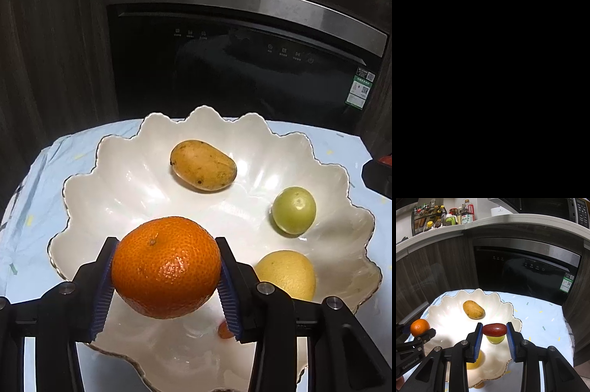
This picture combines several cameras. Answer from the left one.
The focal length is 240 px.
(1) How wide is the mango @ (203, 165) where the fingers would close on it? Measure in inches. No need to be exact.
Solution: roughly 2 inches
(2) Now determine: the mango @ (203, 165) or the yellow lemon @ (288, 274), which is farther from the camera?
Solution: the mango
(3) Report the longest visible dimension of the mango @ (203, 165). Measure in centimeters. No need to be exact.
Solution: roughly 7 centimeters
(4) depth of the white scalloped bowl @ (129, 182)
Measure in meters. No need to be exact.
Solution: roughly 0.24 meters
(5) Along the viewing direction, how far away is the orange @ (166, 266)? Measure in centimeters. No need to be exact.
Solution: roughly 8 centimeters
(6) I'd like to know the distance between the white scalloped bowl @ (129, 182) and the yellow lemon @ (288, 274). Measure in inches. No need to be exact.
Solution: roughly 7 inches
